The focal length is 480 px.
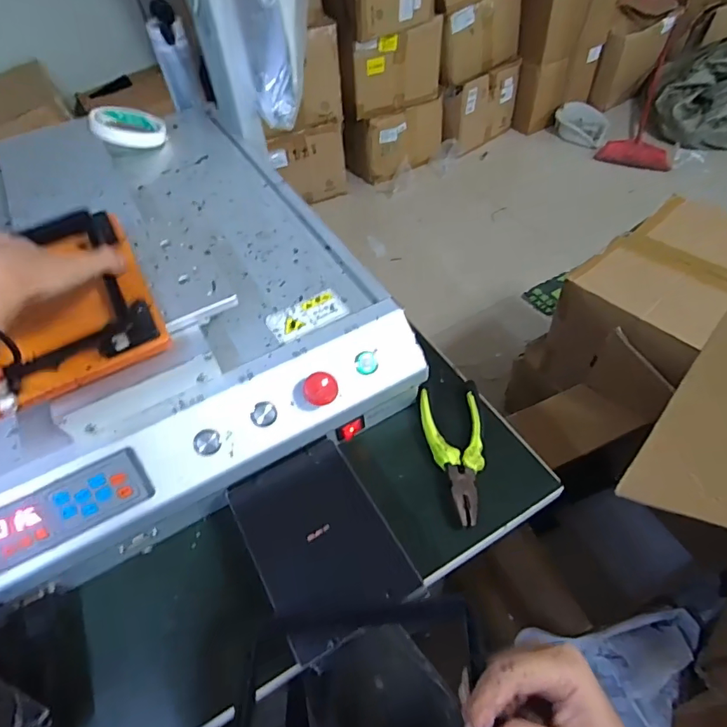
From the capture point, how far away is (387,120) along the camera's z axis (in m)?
2.016

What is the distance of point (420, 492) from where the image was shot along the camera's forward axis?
0.453 metres

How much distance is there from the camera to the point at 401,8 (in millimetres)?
1682

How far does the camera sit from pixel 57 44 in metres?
1.753

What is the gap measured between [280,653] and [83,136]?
2.181 feet

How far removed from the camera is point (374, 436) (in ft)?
1.625

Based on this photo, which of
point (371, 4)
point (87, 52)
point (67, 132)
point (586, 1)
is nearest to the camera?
point (67, 132)

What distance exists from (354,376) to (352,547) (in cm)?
14.2

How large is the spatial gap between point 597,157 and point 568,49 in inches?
18.88

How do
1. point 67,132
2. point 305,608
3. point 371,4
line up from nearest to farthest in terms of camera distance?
point 305,608 < point 67,132 < point 371,4

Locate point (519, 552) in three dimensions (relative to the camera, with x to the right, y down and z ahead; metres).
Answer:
(0.213, 0.259, 0.657)

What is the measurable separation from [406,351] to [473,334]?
1119 mm

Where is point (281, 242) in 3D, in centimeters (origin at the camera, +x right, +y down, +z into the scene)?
(-8.8, -13.0, 51.9)

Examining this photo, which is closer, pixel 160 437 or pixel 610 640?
pixel 160 437

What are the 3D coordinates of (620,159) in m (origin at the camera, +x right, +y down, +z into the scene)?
(1.164, -0.922, 2.168)

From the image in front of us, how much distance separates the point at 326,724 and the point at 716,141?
9.124ft

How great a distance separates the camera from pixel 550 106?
7.562ft

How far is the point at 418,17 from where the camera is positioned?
5.700 ft

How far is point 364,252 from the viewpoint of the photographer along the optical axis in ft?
6.147

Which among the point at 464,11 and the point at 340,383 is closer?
the point at 340,383

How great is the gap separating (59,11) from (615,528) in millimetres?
2269

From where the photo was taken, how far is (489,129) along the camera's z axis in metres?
2.294
